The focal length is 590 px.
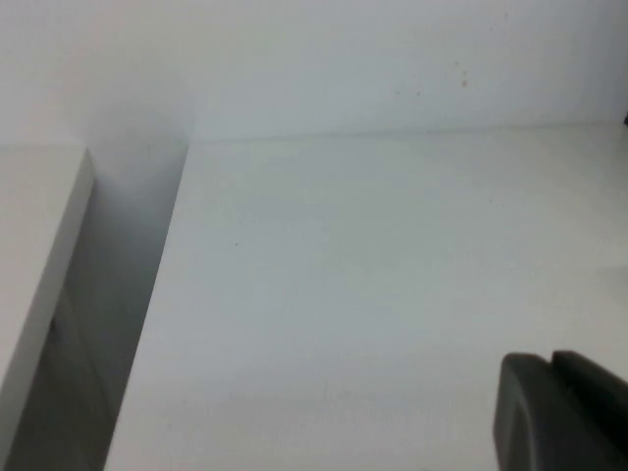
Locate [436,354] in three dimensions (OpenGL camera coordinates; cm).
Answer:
(8.3, -7.3, -39.1)

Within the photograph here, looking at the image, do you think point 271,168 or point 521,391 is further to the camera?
point 271,168

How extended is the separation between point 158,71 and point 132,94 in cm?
3.7

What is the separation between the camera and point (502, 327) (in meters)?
0.413

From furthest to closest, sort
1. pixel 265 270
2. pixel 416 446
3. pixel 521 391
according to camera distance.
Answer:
1. pixel 265 270
2. pixel 416 446
3. pixel 521 391

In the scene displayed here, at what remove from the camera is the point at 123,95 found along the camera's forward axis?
582 millimetres

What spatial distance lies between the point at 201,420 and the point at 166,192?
1.156 feet

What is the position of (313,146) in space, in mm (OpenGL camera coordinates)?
(3, 105, -643)

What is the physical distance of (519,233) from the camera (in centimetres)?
50.8

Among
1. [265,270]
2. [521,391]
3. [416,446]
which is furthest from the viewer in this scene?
[265,270]

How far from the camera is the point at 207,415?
35.1 cm

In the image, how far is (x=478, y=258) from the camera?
47.9cm

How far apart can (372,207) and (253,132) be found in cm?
15.5

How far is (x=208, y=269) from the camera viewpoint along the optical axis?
469mm

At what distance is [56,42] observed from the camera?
54.8 centimetres

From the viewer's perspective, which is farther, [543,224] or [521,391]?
[543,224]

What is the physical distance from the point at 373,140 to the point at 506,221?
0.189m

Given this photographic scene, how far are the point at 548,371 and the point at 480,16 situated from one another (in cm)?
51.7

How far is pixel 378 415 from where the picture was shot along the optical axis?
0.351 m

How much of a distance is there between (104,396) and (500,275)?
60.5cm

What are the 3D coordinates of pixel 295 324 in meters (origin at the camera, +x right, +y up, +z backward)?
(-0.010, -0.057, -0.416)

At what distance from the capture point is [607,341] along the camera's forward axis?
1.308 feet

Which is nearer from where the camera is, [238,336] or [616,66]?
[238,336]
